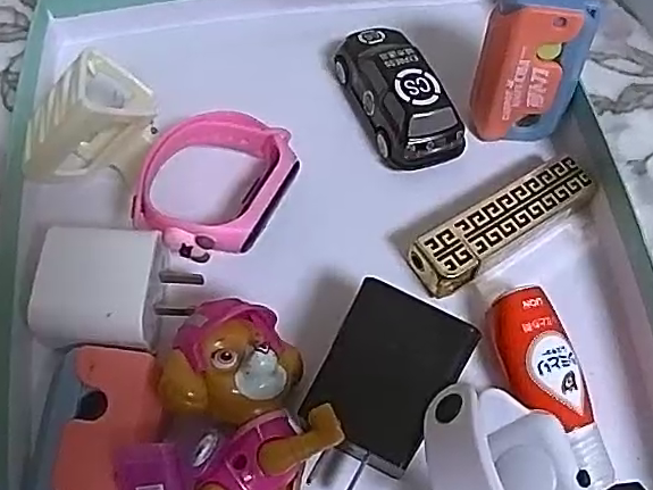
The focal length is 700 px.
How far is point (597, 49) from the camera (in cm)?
31.1
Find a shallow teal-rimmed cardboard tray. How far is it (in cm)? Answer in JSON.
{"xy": [643, 263], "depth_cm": 22.8}
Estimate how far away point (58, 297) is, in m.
0.226
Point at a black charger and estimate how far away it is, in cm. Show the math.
Location: (393, 376)
Endpoints: (347, 455), (425, 303)
Apparent size = √((425 − 347)² + (455 − 303)²) = 171 px
True size ≈ 5.3 cm
Depth = focal length × true size ÷ apparent size = 700 × 5.3 ÷ 171 = 21.7 cm
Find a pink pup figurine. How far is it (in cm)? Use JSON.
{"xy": [240, 422], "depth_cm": 20.7}
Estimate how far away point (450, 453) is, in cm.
18.5
